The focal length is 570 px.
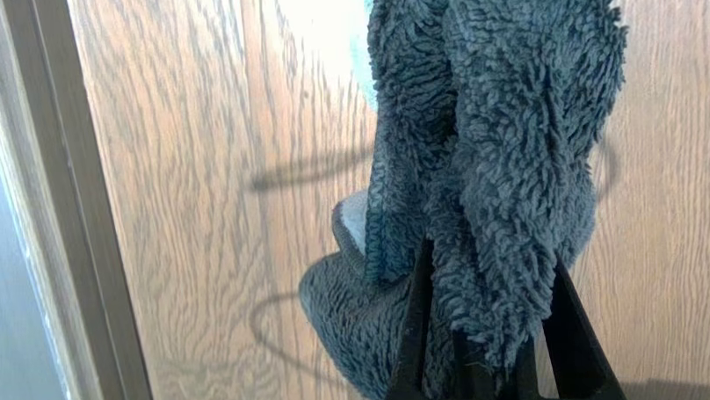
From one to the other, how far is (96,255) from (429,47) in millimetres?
402

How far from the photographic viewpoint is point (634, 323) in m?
0.44

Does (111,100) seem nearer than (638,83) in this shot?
No

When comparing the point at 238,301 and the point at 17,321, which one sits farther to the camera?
the point at 238,301

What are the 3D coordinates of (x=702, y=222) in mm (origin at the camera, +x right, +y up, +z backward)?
(261, -16, -401)

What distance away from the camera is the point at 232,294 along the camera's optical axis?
480 mm

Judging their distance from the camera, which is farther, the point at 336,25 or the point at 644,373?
the point at 644,373

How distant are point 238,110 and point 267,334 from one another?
18.7 cm

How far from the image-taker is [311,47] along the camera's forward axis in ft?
1.33

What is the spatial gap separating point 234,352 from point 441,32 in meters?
0.43

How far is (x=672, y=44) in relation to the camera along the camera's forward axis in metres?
0.36

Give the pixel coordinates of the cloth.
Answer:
(487, 120)

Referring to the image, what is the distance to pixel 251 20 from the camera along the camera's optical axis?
40.5 cm

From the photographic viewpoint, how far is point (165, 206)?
0.46 metres

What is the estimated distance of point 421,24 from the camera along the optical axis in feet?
0.38

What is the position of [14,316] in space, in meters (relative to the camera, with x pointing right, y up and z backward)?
(-0.217, -0.076, -0.396)

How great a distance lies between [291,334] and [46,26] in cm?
27.4

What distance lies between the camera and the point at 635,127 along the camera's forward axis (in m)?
0.39
